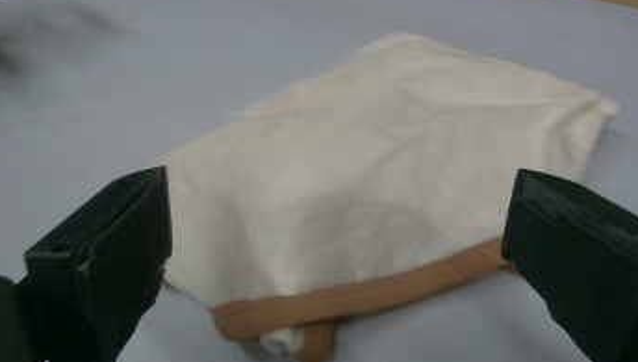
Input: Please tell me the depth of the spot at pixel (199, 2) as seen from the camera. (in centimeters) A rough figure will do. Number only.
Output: 39
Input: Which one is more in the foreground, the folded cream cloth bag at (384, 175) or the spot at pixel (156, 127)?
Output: folded cream cloth bag at (384, 175)
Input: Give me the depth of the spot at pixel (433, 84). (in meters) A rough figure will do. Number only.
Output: 0.23
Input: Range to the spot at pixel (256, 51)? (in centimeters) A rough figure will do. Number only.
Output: 30
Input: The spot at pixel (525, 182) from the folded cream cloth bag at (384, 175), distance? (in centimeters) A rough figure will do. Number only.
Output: 9
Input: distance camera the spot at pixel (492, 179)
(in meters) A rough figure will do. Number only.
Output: 0.19
